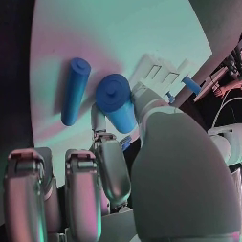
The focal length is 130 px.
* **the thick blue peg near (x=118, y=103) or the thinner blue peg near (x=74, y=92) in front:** thinner blue peg
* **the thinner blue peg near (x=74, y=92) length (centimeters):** 4.9
